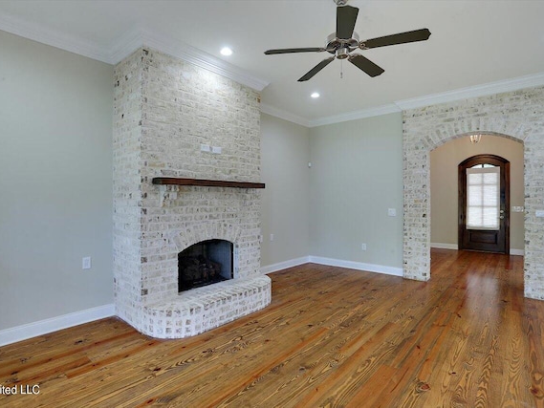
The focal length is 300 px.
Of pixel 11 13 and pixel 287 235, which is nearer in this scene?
pixel 11 13

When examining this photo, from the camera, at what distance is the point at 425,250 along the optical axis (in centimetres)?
510

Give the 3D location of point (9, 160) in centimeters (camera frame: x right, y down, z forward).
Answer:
(-248, -41, 274)

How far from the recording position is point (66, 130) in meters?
3.11

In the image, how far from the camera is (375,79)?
4239 mm

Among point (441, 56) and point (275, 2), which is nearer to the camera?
point (275, 2)

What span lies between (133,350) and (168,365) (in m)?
0.47

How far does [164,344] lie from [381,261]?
4.17 meters

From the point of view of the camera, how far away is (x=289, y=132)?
597 centimetres

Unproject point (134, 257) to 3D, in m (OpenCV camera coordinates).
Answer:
(-1.45, 0.56, 3.09)

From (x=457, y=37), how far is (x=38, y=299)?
5.05 meters

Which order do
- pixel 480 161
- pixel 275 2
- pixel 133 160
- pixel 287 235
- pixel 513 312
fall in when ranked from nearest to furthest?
pixel 275 2
pixel 133 160
pixel 513 312
pixel 287 235
pixel 480 161

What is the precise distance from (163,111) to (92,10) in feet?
3.37

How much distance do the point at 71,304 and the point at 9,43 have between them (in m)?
2.65

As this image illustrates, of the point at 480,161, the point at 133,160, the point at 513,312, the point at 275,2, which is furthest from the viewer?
the point at 480,161

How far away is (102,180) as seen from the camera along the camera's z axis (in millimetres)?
3384

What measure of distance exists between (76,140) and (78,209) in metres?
0.75

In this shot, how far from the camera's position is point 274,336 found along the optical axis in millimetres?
3010

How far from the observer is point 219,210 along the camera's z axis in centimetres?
378

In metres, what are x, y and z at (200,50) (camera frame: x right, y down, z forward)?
(-0.83, -1.76, 3.40)

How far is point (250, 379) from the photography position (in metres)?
2.28

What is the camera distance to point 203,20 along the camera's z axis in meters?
2.84
